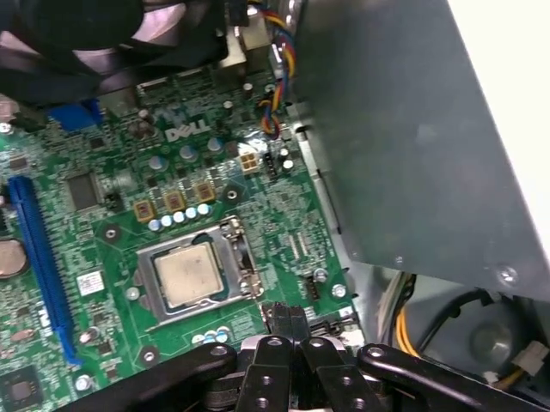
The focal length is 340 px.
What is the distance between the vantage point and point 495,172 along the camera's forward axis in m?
0.077

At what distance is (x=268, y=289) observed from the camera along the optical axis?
0.206 metres

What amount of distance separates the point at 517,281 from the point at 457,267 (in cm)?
2.3

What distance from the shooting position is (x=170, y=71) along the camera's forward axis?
16.2 cm

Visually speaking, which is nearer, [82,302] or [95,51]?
[95,51]

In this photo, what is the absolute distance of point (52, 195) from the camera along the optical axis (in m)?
0.200

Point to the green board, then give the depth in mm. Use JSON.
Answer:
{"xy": [104, 215], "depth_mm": 201}

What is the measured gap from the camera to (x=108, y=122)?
206 millimetres

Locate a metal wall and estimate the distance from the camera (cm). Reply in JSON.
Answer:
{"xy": [404, 129], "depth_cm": 10.9}

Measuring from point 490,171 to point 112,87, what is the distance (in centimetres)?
15.6

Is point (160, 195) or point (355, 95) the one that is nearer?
point (355, 95)

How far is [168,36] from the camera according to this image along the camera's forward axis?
149mm

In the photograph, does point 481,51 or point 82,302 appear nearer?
point 481,51

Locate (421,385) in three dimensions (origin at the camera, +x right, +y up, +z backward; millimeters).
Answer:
(39, -46, -89)

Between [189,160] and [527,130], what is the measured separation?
17.2 cm

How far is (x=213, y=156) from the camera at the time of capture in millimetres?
209

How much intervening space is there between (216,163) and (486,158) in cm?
15.7

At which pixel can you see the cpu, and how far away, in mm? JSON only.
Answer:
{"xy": [185, 275], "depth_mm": 197}

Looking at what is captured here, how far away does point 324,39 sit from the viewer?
0.147 m

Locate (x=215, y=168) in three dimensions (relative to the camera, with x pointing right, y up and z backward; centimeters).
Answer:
(-3.5, 2.7, -20.8)
